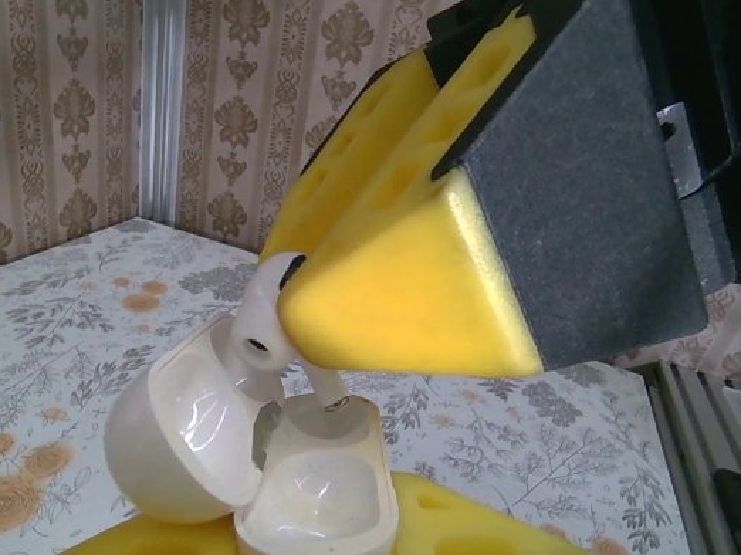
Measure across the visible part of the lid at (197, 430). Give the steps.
Actual size ≈ 2.1 cm
Opposite edges: (149, 371), (253, 497)
Size in pixels = √((253 - 149)² + (497 - 371)²) = 163 px
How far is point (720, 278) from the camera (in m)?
0.098
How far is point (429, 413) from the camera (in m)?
0.501
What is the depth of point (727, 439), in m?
0.536
